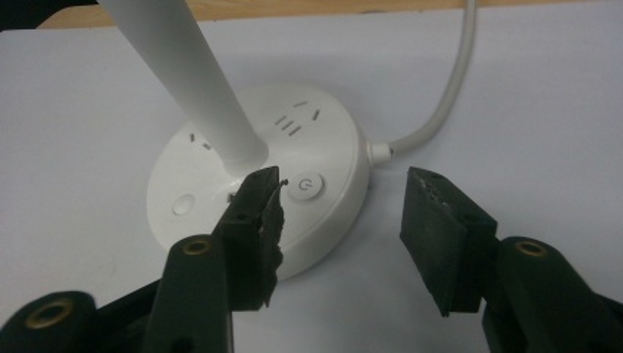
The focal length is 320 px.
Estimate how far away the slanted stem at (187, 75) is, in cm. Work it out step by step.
Physical size ≈ 2.1 cm
Edges: (169, 90), (213, 56)
Apparent size = √((213 - 169)² + (90 - 56)²) = 56 px
Depth = focal length · physical size / apparent size = 320 · 2.1 / 56 = 12.0 cm
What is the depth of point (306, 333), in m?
0.137
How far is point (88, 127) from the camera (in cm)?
27.1
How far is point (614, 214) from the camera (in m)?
0.134
